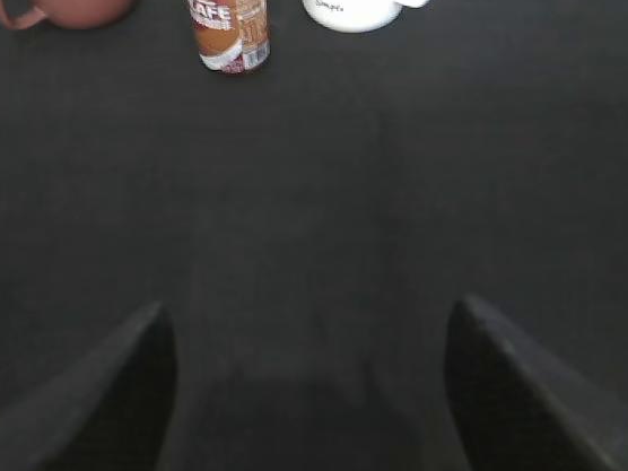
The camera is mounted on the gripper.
- Of the coffee located at <227, 23> and the spot at pixel <598, 290>, which lies nearer to the camera?
- The spot at pixel <598, 290>.
- What distance is the spot at pixel <613, 195> from the camera at (centimeters)?
- Around 30.0 cm.
- Determine whether the spot at pixel <294, 132> is located at a distance greater than 15 cm from the camera.
- Yes.
- I need to know if the spot at pixel <63, 167> is closer than 20 cm to the camera.
- No.
- How far back from the lens is the spot at pixel <42, 155> (centimeters)?
- Around 33.1 cm.
- So how far away from us is the spot at pixel <85, 193> in this picture (centimeters)?
- Around 31.2 cm.
